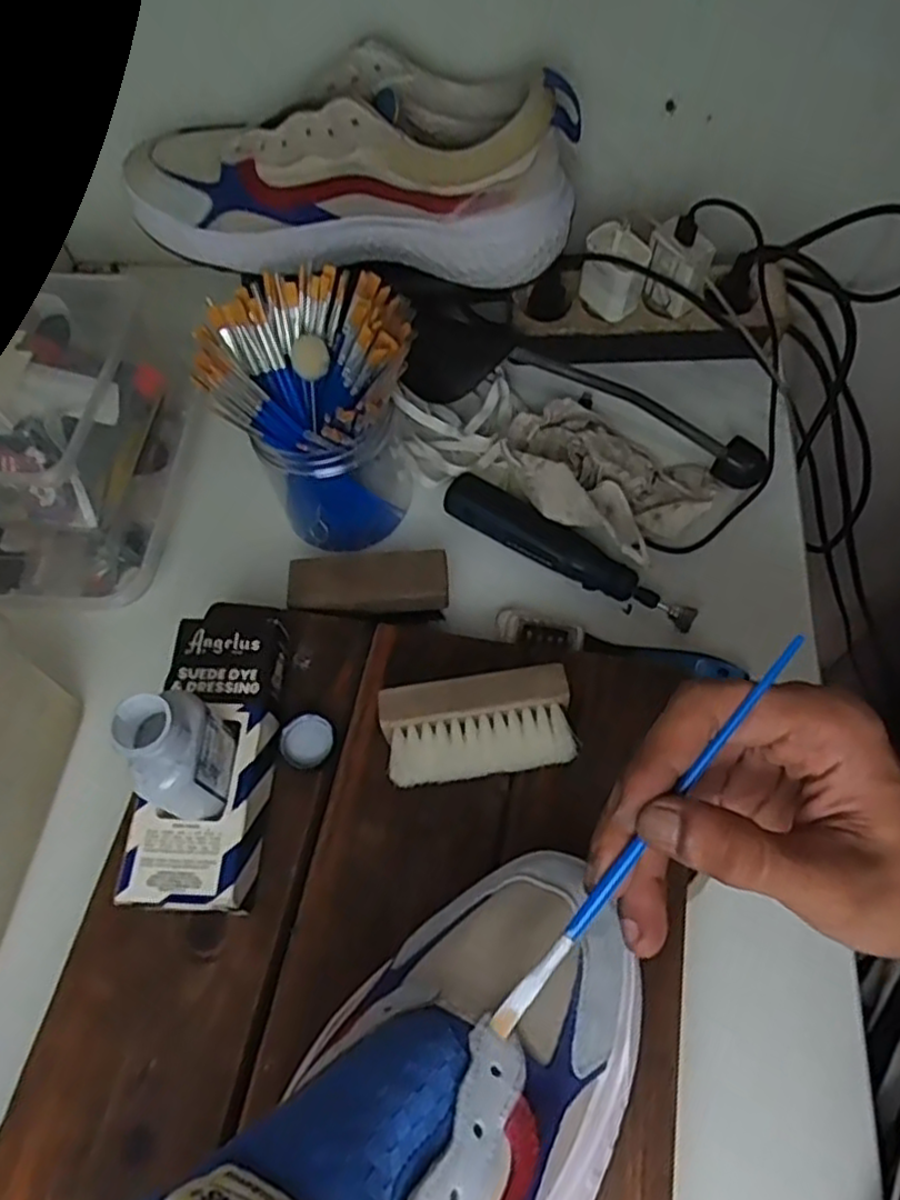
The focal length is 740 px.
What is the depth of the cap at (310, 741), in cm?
38.8
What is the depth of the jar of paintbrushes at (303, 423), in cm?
45.8
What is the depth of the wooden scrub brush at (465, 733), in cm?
37.3
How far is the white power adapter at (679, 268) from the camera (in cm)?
49.9
